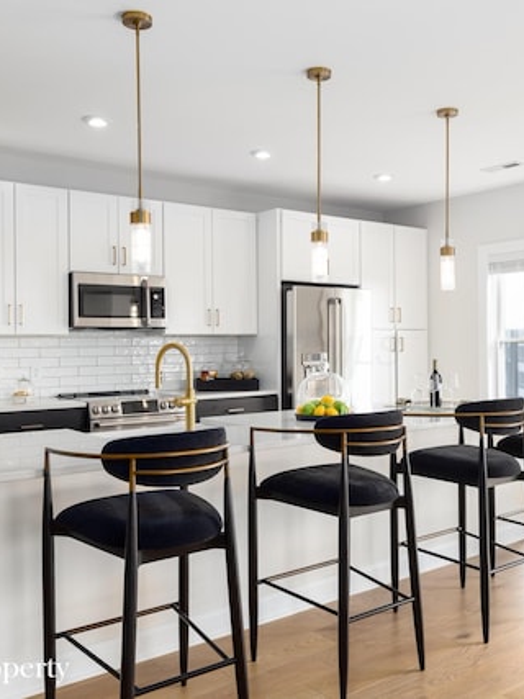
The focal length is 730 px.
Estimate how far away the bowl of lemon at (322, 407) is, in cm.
326.2
